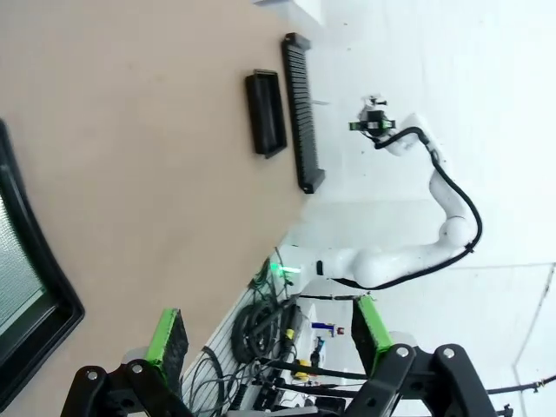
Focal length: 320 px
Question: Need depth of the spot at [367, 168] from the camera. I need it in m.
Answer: 2.023 m

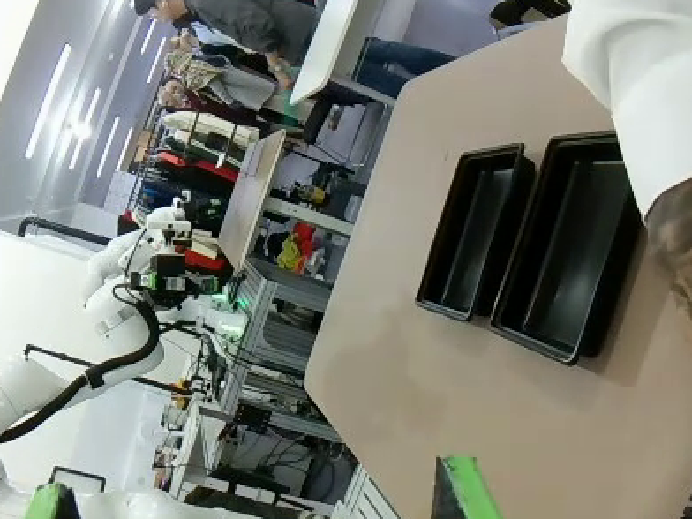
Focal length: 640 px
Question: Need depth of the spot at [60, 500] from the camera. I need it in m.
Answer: 0.123 m

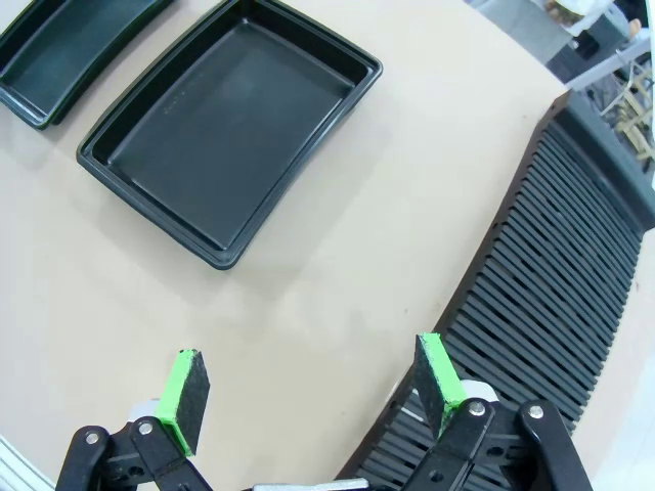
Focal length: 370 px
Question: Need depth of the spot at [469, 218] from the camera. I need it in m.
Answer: 0.280 m

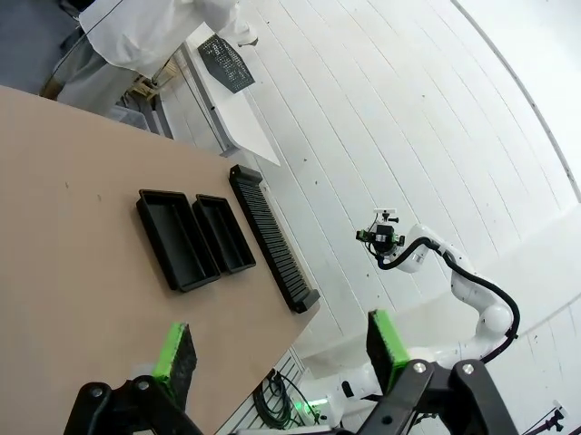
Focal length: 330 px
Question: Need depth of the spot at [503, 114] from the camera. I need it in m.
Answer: 1.760 m

